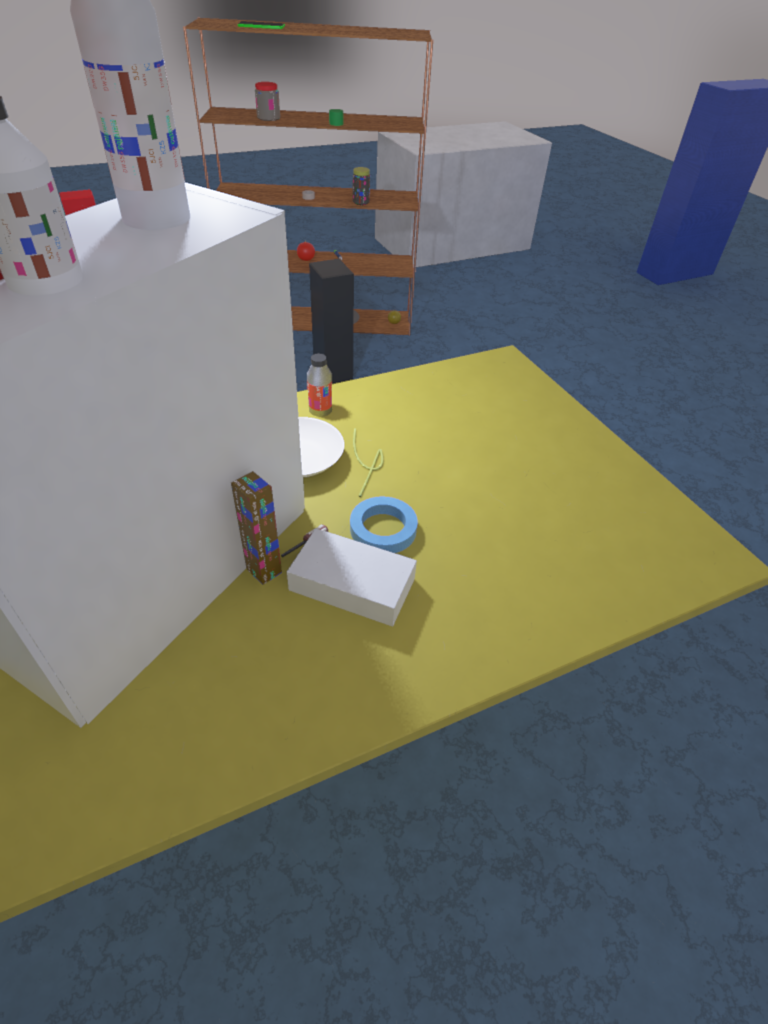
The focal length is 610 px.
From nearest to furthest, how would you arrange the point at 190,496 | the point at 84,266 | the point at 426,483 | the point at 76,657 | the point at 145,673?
the point at 84,266 → the point at 76,657 → the point at 190,496 → the point at 145,673 → the point at 426,483

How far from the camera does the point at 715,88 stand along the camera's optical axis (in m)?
2.76

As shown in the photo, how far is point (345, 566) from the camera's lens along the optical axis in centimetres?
94.1

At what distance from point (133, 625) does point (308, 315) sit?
2382mm

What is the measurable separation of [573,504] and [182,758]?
2.534 feet

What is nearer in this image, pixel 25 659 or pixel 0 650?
pixel 25 659

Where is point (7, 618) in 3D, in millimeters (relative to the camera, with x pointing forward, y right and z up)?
(621, -382, -108)

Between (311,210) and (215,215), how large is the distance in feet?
11.72

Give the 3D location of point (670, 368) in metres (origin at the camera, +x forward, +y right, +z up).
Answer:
(2.724, 1.274, 0.638)

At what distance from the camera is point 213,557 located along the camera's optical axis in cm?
89.6

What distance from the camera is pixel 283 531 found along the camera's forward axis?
3.447ft

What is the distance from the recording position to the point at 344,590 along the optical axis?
909 millimetres

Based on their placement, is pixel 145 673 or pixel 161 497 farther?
pixel 145 673

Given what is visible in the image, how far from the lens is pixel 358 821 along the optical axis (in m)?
1.33

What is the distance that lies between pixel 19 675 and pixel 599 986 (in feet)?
3.80

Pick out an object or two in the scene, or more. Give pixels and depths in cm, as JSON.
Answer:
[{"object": "box", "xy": [352, 576], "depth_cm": 92.8}]

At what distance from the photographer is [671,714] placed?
5.057ft

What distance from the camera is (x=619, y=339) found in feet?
9.49
